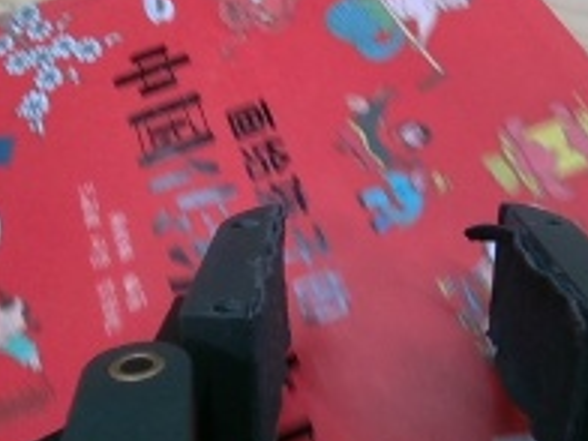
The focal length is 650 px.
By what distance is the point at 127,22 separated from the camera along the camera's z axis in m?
0.17

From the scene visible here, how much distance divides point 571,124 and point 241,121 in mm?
69

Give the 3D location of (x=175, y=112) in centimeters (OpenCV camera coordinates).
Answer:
(-2.6, -2.4, 14.7)

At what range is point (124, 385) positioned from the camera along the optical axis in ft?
0.21

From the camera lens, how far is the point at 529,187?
12.3 cm

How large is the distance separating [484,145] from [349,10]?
51 millimetres

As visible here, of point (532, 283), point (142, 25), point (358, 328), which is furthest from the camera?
point (142, 25)

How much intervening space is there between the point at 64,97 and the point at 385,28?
7.6 centimetres

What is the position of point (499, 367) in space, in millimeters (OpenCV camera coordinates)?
(34, 24, 105)

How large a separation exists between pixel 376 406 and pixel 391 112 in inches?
2.44

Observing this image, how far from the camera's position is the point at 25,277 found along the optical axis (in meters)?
0.13

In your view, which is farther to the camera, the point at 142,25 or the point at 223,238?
the point at 142,25

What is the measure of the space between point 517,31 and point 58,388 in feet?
0.39

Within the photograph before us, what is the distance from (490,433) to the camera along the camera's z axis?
101 mm

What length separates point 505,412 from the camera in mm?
102

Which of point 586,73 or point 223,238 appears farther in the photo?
point 586,73

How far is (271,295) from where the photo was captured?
7.9cm

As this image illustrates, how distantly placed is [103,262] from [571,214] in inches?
3.54

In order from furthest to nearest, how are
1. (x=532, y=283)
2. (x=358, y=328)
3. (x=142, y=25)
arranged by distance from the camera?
(x=142, y=25), (x=358, y=328), (x=532, y=283)

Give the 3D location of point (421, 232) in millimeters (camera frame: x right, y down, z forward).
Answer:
(24, 2, 121)

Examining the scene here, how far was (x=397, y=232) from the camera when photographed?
0.401 ft

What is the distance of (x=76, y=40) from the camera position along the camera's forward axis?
6.51 inches

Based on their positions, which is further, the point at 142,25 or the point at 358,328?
the point at 142,25
